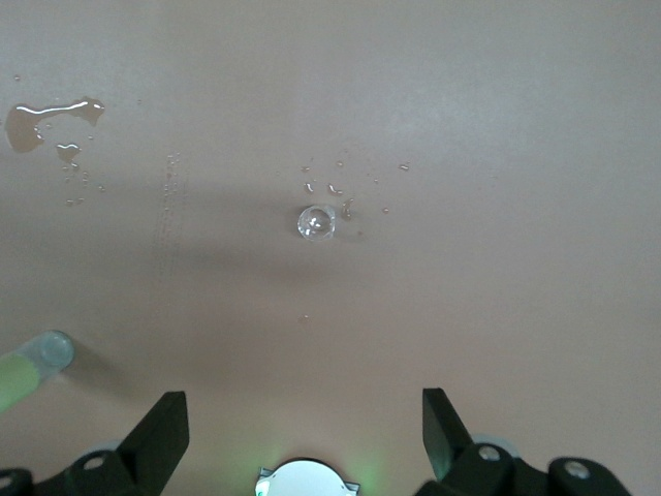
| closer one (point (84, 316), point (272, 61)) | point (272, 61) |
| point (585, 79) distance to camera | 0.550 metres |
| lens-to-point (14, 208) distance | 0.650 metres |
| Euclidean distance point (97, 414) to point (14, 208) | 0.395 metres |
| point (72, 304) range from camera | 0.686 metres |
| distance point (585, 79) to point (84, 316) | 0.871 metres |
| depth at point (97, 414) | 0.738 metres |
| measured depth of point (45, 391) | 0.733 metres |
